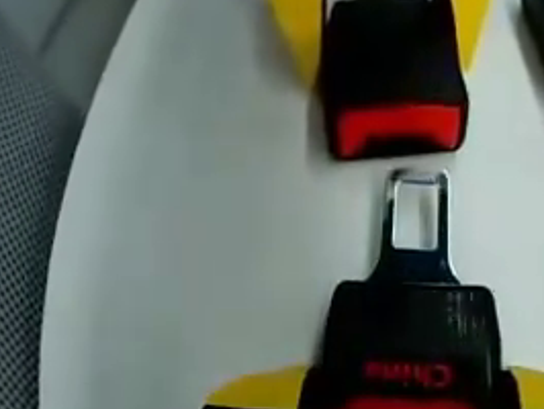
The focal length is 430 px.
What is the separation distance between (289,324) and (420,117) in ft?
0.277

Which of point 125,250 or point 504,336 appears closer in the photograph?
point 504,336

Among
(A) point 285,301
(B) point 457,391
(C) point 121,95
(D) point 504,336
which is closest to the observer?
(B) point 457,391

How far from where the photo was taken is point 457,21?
0.152 meters

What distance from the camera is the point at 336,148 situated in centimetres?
15.9

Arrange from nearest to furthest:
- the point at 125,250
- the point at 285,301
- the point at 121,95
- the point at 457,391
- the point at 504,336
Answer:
1. the point at 457,391
2. the point at 504,336
3. the point at 285,301
4. the point at 125,250
5. the point at 121,95

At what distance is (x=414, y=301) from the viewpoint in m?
0.116

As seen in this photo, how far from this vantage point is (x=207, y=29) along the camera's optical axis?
0.222 metres

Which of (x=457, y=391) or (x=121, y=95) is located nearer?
(x=457, y=391)

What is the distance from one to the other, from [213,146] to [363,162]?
0.064 m

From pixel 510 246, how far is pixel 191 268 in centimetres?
11.7

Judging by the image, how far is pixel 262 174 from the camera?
0.173m

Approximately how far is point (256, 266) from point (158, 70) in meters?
0.121

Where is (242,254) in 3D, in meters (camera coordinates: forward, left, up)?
(0.161, 0.011, -0.018)

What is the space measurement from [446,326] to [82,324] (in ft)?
0.455

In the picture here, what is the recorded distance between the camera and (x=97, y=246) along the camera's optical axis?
0.584ft

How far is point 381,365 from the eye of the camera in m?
0.107

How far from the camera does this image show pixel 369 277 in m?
0.133

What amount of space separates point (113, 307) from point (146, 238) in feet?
0.103

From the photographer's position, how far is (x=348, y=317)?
0.119 meters

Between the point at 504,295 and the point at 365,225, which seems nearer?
the point at 504,295

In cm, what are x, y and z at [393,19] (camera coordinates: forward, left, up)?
(15.8, -4.6, 7.4)

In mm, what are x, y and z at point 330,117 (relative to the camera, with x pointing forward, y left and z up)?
(150, -20, 30)
